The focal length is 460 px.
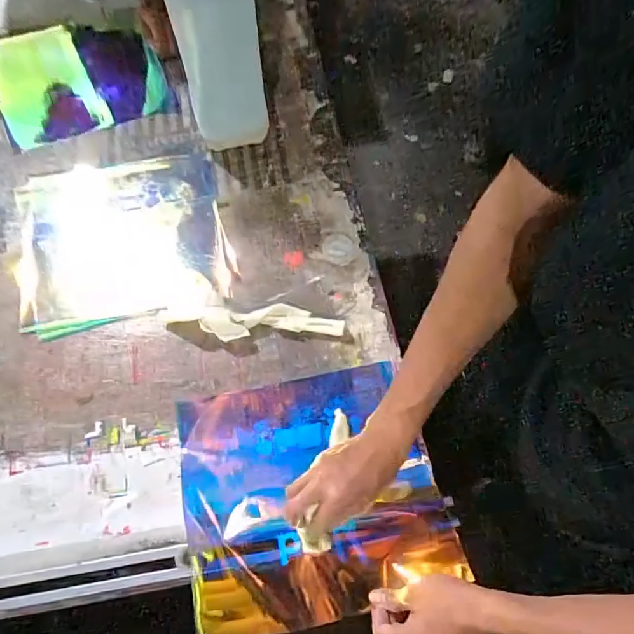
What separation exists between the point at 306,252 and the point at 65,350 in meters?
0.38

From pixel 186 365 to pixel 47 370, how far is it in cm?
19.1

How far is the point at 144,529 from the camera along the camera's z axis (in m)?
0.52

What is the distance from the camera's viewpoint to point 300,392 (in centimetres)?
61.4

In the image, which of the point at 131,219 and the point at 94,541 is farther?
the point at 131,219

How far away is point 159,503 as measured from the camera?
0.54m

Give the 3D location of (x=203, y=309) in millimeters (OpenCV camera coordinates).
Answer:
(-158, -5, 652)

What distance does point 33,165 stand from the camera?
799 millimetres

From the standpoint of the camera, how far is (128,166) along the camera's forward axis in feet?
2.62

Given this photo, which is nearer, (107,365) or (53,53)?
(107,365)

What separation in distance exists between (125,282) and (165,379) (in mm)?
166

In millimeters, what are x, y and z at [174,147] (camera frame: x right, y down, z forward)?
(-242, -280, 833)

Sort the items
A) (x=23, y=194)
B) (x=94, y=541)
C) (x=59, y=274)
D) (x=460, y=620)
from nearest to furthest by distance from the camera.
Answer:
(x=460, y=620)
(x=94, y=541)
(x=59, y=274)
(x=23, y=194)

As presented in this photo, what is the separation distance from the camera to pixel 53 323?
2.128 feet

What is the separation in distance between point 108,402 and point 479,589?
0.50 meters

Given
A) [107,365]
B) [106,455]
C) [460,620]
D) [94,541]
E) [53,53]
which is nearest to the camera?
[460,620]

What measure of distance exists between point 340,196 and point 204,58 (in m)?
0.42

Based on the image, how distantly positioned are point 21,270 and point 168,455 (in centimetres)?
37.1

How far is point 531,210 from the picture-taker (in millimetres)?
385

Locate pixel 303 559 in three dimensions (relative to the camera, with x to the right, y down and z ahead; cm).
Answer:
(-1.4, 27.4, 48.1)

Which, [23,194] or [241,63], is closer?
[23,194]

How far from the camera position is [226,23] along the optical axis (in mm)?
885

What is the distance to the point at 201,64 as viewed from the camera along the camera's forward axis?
95.9 cm
